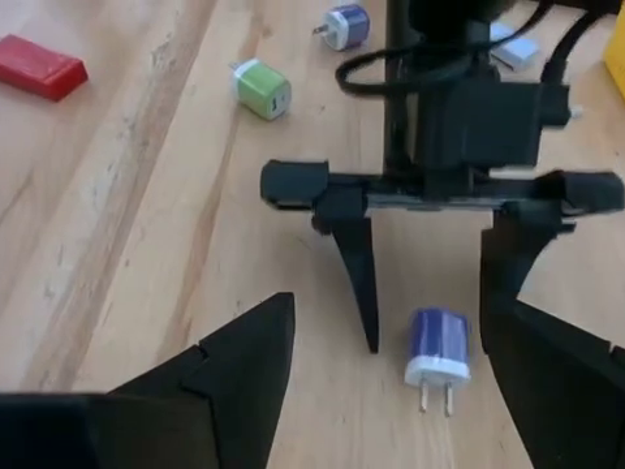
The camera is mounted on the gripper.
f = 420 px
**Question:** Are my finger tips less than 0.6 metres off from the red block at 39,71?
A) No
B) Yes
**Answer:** B)

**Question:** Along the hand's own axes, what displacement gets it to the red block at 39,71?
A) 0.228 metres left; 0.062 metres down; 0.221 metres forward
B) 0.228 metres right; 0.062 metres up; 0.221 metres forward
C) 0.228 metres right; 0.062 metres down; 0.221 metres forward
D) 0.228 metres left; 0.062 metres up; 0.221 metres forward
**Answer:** D)

